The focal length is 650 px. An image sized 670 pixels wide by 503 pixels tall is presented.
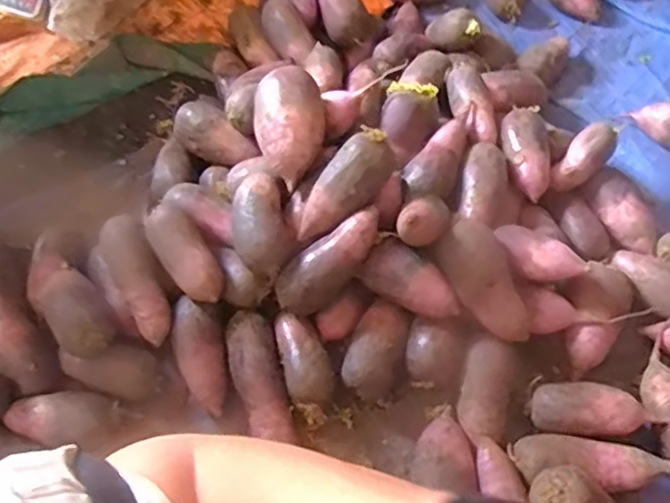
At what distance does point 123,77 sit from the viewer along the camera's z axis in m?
1.13

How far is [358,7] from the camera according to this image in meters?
1.09

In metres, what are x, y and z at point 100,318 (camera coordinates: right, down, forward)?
(-0.286, 0.083, 0.786)

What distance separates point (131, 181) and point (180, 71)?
8.81 inches

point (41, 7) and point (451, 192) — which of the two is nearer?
point (451, 192)

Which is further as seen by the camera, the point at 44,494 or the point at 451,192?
the point at 451,192

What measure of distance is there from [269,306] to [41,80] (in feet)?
2.01

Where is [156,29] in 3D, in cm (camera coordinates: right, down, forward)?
(-34.2, -42.5, 124.3)

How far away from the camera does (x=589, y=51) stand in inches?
46.87

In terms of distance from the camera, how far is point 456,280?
2.722 ft

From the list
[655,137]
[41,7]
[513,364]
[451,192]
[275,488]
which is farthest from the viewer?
[41,7]

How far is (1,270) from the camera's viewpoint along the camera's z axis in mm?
863

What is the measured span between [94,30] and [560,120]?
2.796ft

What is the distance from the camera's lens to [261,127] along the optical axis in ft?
2.84

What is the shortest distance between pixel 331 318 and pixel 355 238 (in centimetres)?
12.9

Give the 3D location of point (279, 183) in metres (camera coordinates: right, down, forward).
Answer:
(-0.075, -0.092, 0.875)

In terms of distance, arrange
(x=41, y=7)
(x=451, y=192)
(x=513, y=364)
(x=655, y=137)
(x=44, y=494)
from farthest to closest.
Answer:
(x=41, y=7) > (x=655, y=137) > (x=451, y=192) > (x=513, y=364) > (x=44, y=494)

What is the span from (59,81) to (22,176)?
197mm

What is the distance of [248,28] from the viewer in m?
1.12

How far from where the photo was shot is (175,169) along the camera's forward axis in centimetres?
97.7

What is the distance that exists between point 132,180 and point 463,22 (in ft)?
1.97

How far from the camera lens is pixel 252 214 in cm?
83.7
